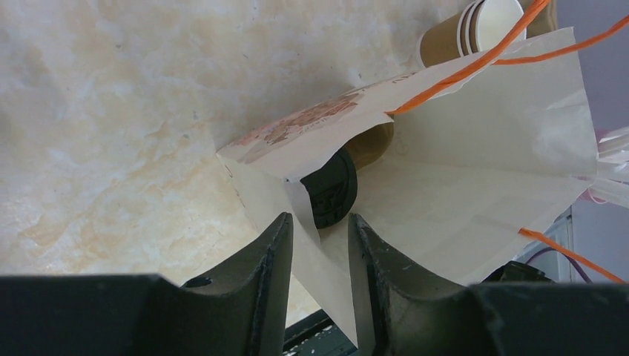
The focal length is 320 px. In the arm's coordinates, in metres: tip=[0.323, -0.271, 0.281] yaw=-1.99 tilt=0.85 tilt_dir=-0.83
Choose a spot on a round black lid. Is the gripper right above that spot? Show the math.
Round black lid: pixel (331, 183)
Spot straight below the gripper: (236, 176)
Offset right in the image ≈ 0.080 m
Offset up in the image ≈ -0.004 m
Image right, in the arm's axes = (cos(yaw), sin(yaw)) = (cos(-1.99), sin(-1.99)) = (-0.407, -0.913)
Image up, in the arm's axes = (-sin(yaw), cos(yaw)) = (0.913, -0.407)
Move = offset right × image right + offset up × image up = 0.080 × (-0.407, -0.913) + (-0.004) × (0.913, -0.407) = (-0.036, -0.071) m
Goal = tip + move = (0.323, -0.271) + (-0.036, -0.071) = (0.287, -0.342) m
Distance to move = √((-0.036)² + (-0.071)²) = 0.080 m
Lined up (within 0.02 m)? 0.080 ≥ 0.02, so no
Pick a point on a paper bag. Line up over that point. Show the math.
Paper bag: pixel (486, 152)
Spot straight below the gripper: (236, 176)
Offset right in the image ≈ 0.206 m
Offset up in the image ≈ 0.027 m
Image right, in the arm's axes = (cos(yaw), sin(yaw)) = (cos(-1.99), sin(-1.99)) = (-0.407, -0.913)
Image up, in the arm's axes = (-sin(yaw), cos(yaw)) = (0.913, -0.407)
Move = offset right × image right + offset up × image up = 0.206 × (-0.407, -0.913) + 0.027 × (0.913, -0.407) = (-0.059, -0.199) m
Goal = tip + move = (0.323, -0.271) + (-0.059, -0.199) = (0.264, -0.470) m
Distance to move = √((-0.059)² + (-0.199)²) = 0.208 m
Lined up to begin with (within 0.02 m)? 0.208 ≥ 0.02, so no
